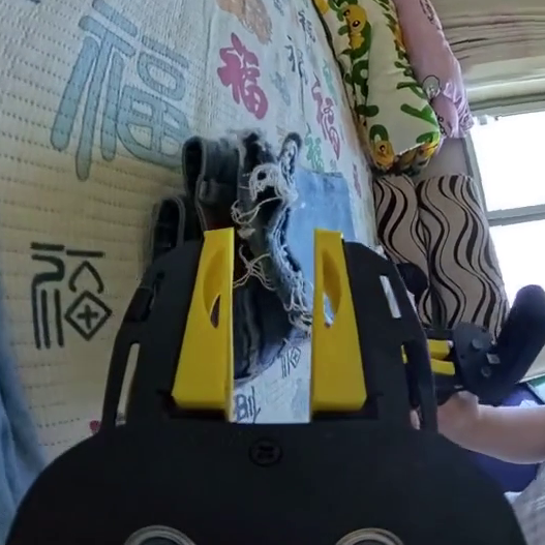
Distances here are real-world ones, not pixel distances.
* **point (x=375, y=124) distance from point (x=235, y=109):** 94 cm
* **farther of point (x=198, y=91) and point (x=19, y=185):** point (x=198, y=91)
* **lens-to-point (x=235, y=109) distance:** 33 cm
* **point (x=437, y=47) z-depth:** 89 cm
* **farther of point (x=72, y=120) and point (x=375, y=124):** point (x=375, y=124)
